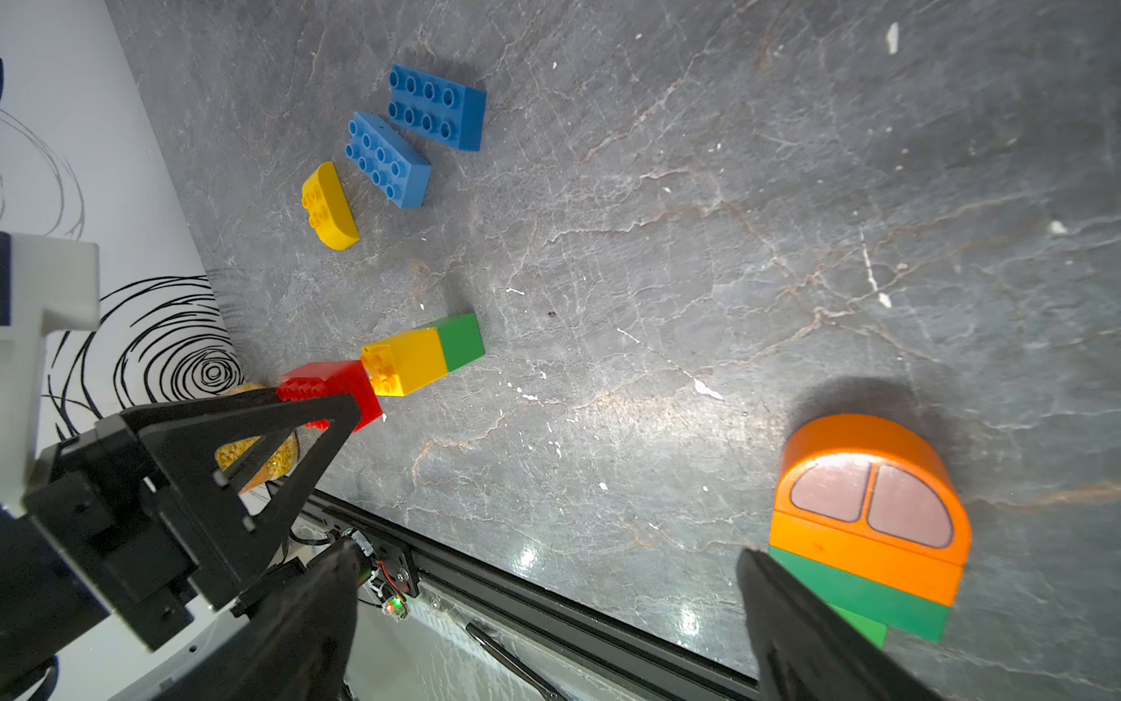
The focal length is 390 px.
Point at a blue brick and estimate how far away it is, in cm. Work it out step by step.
Pixel: (387, 159)
Opposite edges: (349, 124), (424, 195)
Apparent size = √((424 - 349)² + (195 - 124)²) = 103 px
True size ≈ 7.1 cm
Depth = focal length · true size / apparent size = 390 · 7.1 / 103 = 26.9 cm
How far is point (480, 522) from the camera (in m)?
0.372
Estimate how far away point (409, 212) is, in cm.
30.5
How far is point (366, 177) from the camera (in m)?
0.321
